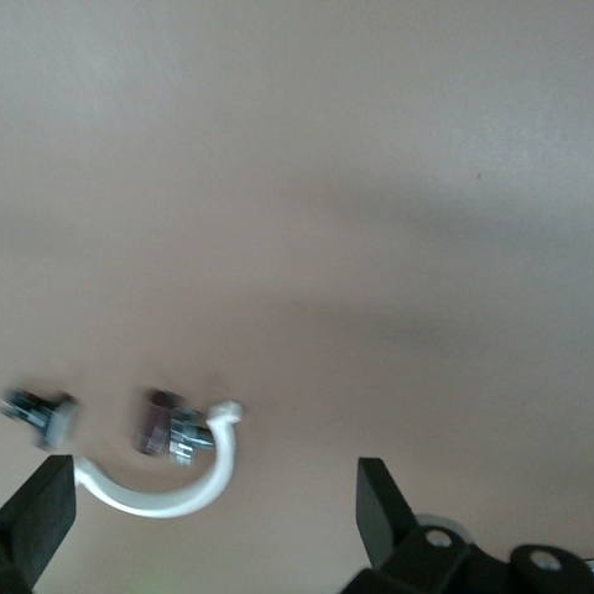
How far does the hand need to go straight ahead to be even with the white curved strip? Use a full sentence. The fingertips would draw level with the white curved strip after a forward move of 335 mm.
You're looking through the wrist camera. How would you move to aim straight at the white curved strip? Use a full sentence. You point straight at the white curved strip after moving 58 mm left and 182 mm down.
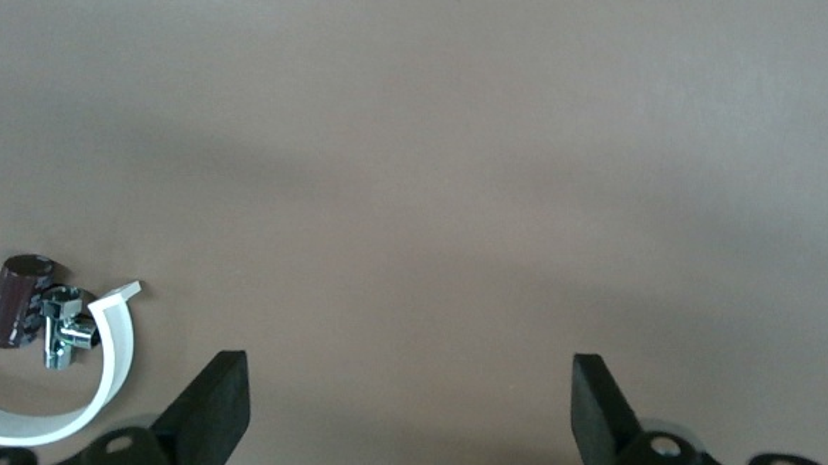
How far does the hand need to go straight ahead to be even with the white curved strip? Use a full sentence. The fingertips would draw level with the white curved strip after a forward move of 236 mm.
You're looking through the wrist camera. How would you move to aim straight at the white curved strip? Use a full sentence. You point straight at the white curved strip after moving 304 mm left and 150 mm down.
